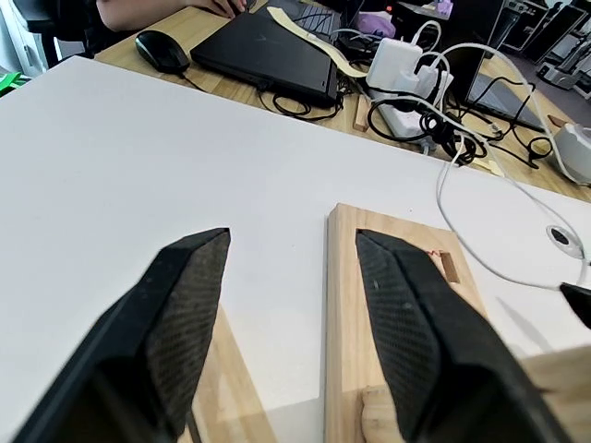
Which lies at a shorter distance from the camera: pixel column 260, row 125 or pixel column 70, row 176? pixel column 70, row 176
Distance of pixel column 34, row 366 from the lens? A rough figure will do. 18 centimeters
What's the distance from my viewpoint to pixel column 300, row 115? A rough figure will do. 50 centimeters
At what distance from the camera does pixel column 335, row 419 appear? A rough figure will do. 18 centimeters
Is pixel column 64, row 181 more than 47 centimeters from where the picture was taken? nope
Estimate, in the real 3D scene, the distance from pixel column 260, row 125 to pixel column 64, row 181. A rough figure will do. 26 centimeters
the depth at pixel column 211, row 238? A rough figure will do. 9 centimeters
